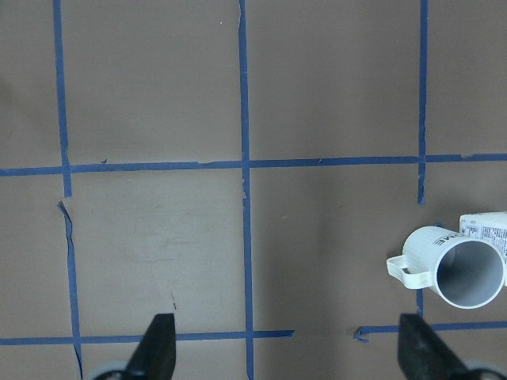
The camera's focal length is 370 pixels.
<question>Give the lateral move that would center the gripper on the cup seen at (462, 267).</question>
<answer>10.3 inches to the right.</answer>
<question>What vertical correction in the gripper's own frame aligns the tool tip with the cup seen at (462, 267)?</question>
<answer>3.2 inches down.</answer>
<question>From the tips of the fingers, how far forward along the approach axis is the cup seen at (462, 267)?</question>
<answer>12.8 inches.</answer>
